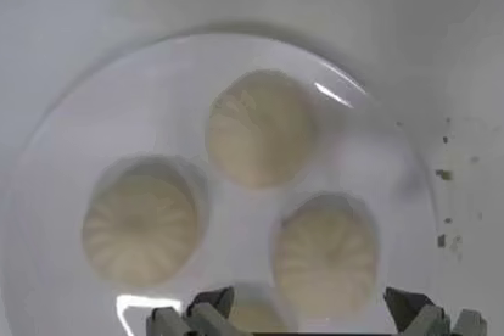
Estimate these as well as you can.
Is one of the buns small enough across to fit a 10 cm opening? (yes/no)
Yes.
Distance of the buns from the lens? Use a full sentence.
From where the picture was taken, the buns are about 28.9 cm away.
